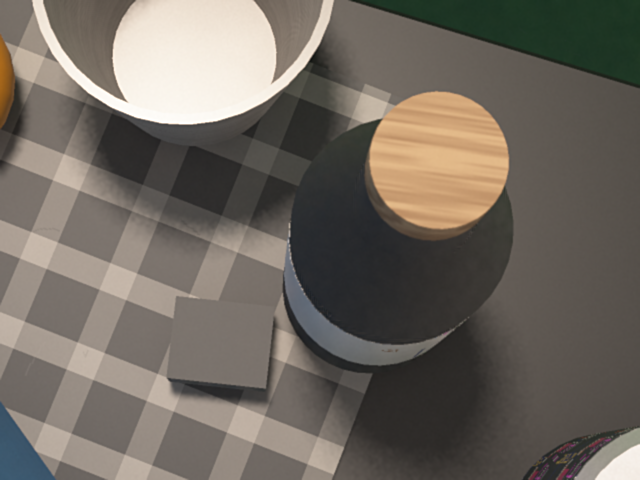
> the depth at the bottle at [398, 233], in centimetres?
39
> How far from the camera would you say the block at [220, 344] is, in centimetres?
57
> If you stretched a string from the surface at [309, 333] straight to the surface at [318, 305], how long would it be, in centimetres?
8
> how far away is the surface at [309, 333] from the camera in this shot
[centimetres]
55
